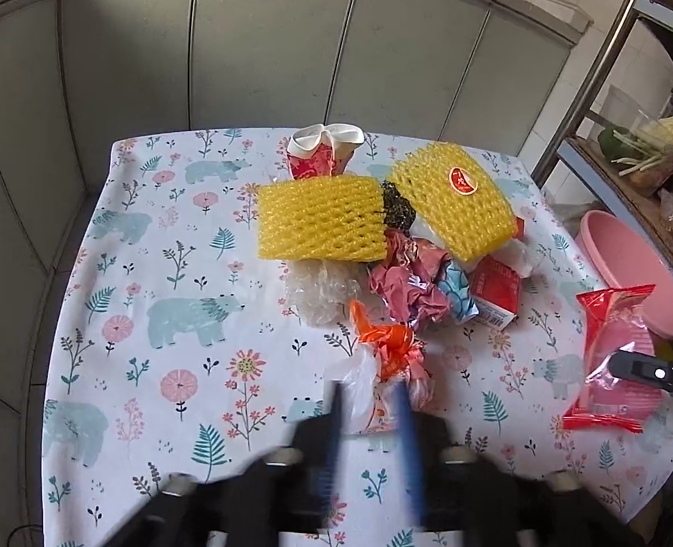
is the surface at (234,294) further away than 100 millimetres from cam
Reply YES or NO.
YES
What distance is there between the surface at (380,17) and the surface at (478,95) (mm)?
Roughly 427 millimetres
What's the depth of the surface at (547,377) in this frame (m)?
Roughly 0.220 metres
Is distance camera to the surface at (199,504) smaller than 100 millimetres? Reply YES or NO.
YES
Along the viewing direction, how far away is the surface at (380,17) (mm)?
Roughly 733 millimetres
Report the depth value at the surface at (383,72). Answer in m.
Roughly 0.870 metres
